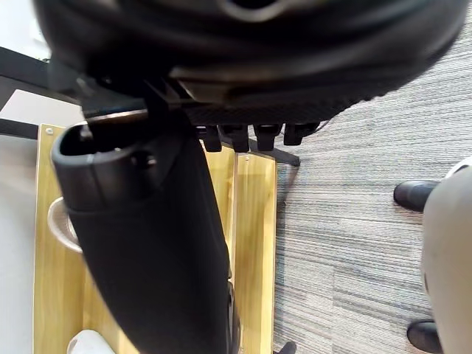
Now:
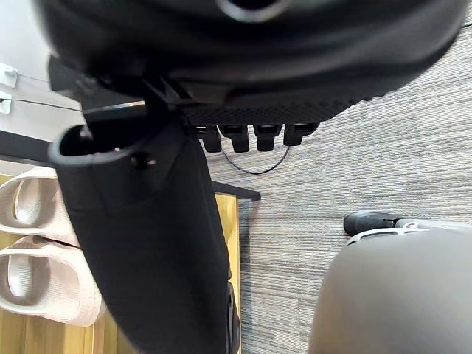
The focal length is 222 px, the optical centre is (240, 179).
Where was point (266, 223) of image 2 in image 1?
[305, 189]
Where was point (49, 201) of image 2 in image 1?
hidden
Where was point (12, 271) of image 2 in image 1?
hidden
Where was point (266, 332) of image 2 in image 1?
[298, 294]
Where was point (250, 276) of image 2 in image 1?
[284, 241]
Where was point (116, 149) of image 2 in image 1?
on the gripper
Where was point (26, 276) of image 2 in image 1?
hidden
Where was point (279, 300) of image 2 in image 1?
[314, 265]
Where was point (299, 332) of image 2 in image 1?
[332, 296]
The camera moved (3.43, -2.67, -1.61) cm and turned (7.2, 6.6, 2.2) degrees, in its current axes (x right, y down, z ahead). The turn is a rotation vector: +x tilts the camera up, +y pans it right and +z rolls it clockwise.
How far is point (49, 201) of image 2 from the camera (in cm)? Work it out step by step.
Same point in image 1: hidden, so can't triangulate
Estimated depth ≈ 29.5 cm
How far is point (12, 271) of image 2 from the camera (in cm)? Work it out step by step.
Same point in image 1: hidden, so can't triangulate
Estimated depth ≈ 27.7 cm
